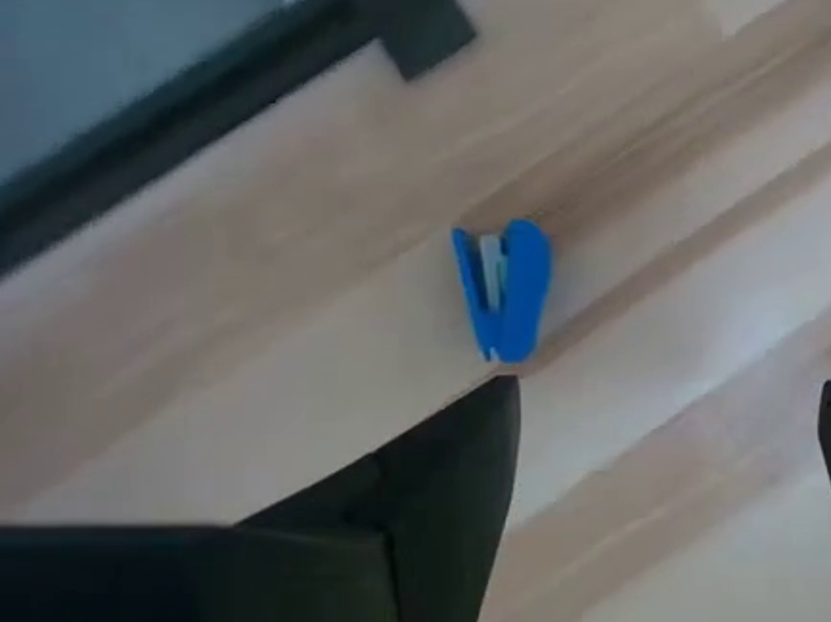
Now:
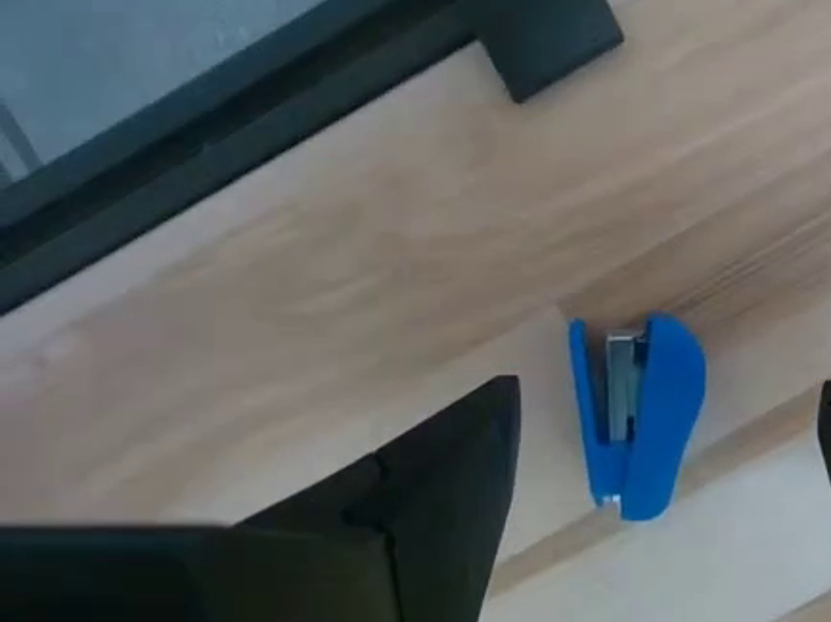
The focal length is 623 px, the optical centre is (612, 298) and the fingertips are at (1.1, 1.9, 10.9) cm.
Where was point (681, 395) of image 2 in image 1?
[536, 270]
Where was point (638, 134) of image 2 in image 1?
[495, 99]
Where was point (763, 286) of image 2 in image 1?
[598, 197]
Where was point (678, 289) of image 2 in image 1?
[538, 203]
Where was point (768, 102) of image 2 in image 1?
[585, 71]
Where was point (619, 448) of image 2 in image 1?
[495, 312]
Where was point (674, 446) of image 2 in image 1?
[534, 307]
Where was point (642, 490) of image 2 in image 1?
[514, 340]
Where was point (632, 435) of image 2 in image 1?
[504, 302]
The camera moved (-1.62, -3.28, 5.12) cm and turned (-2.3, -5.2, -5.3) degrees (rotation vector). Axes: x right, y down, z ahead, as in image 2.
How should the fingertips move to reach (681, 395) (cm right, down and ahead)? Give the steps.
Match in image 1: (536, 270)
Lens distortion: small
Corrected for the turn = (536, 270) rotated by (2.3, 5.2, 5.3) degrees = (597, 241)
Parallax in y = 241 − 395 = -154 px
Pixels from centre = 241 − 298 = -57 px
Depth = (focal length × move down − pixels from centre × move ahead) / parallax = (623 × (-3.28) − (-57) × 5.12) / (-154) = (-2043.44 − (-291.84)) / (-154) = -1751.6 / (-154) = 11.4 cm
Right of the camera = (x − centre x) × depth / focal length = (681 − 612) × 11.4 / 623 = 1.3 cm
Down from the camera = (y − centre y) × depth / focal length = (395 − 298) × 11.4 / 623 = 1.8 cm
From the fingertips = (right, down, depth) − fingertips = (1.3, 1.8, 11.4) − (1.1, 1.9, 10.9) = (0.2, -0.1, 0.5) cm
Between the fingers? yes
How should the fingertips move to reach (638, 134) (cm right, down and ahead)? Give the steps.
Match in image 1: (495, 99)
Lens distortion: small
Corrected for the turn = (495, 99) rotated by (2.3, 5.2, 5.3) degrees = (571, 66)
Parallax in y = 66 − 134 = -68 px
Pixels from centre = 66 − 298 = -232 px
Depth = (focal length × move down − pixels from centre × move ahead) / parallax = (623 × (-3.28) − (-232) × 5.12) / (-68) = (-2043.44 − (-1187.84)) / (-68) = -855.6 / (-68) = 12.6 cm
Right of the camera = (x − centre x) × depth / focal length = (638 − 612) × 12.6 / 623 = 0.5 cm
Down from the camera = (y − centre y) × depth / focal length = (134 − 298) × 12.6 / 623 = -3.3 cm
From the fingertips = (right, down, depth) − fingertips = (0.5, -3.3, 12.6) − (1.1, 1.9, 10.9) = (-0.6, -5.2, 1.7) cm
Between the fingers? no
